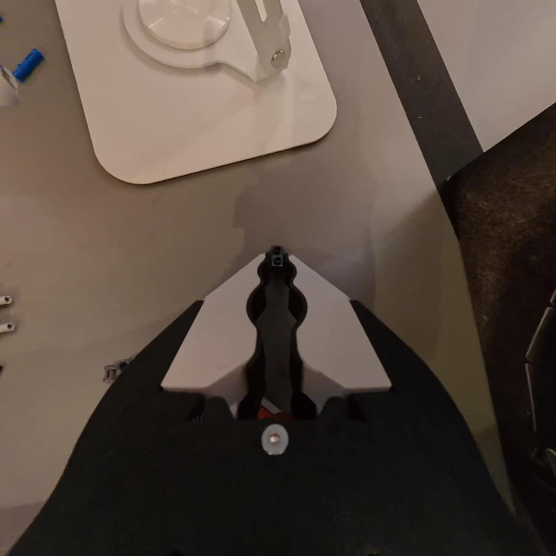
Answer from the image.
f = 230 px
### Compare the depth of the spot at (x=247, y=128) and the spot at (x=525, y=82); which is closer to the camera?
spot at (x=247, y=128)

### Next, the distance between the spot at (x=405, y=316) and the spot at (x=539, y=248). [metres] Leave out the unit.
0.073

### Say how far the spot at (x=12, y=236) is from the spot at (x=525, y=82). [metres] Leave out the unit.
0.392

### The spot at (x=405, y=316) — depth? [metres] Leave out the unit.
0.157

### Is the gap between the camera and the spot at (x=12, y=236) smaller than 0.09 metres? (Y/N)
N.

